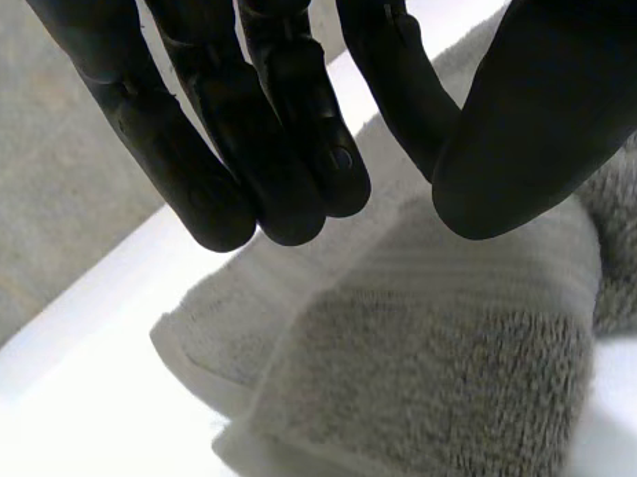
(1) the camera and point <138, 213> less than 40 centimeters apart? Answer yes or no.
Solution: No.
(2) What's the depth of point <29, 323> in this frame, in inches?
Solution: 23.3 inches.
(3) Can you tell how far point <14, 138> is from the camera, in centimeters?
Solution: 53.3 centimeters.
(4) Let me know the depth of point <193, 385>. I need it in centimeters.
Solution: 29.6 centimeters.
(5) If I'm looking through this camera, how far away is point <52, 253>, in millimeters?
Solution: 583 millimeters.
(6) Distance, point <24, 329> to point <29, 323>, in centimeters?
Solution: 0.8 centimeters.
